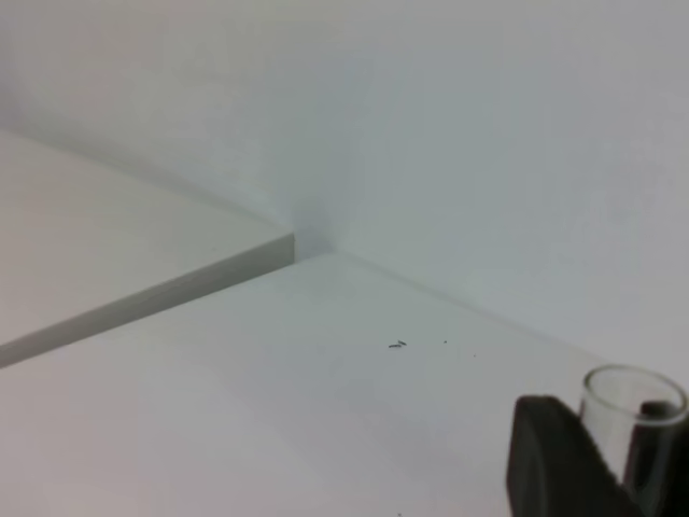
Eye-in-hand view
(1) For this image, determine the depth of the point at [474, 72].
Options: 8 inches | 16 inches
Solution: 16 inches
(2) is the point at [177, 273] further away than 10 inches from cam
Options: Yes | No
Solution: Yes
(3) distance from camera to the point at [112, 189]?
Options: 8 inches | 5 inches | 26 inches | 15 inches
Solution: 26 inches
